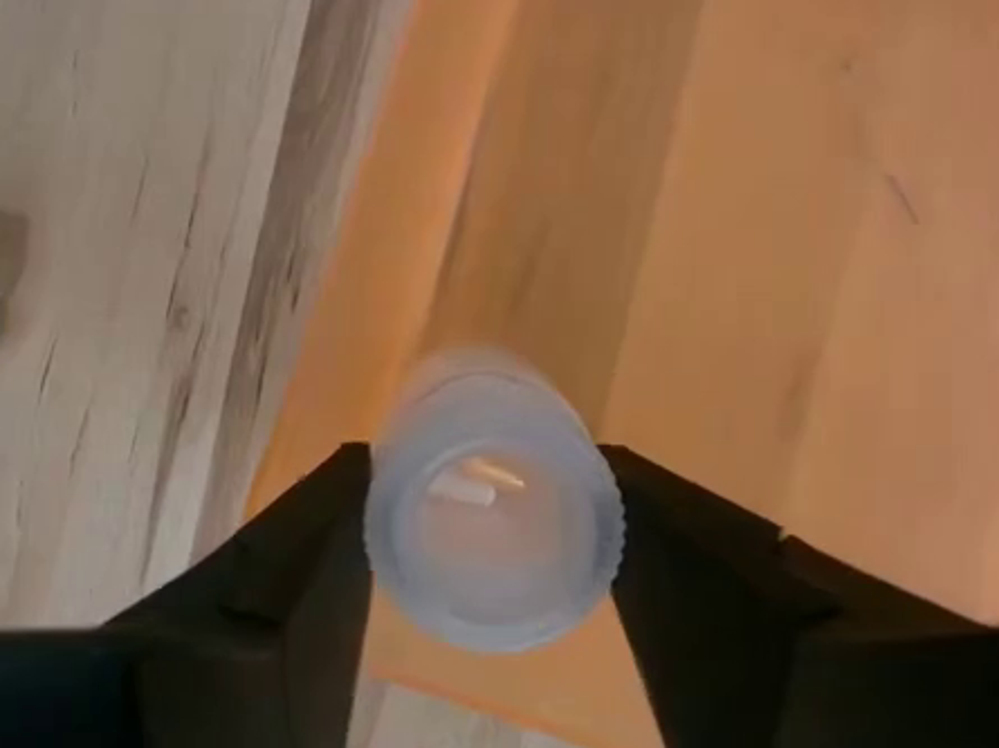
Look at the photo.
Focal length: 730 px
distance from camera to the small whitish pill bottle near 492,502 = 9.5 centimeters
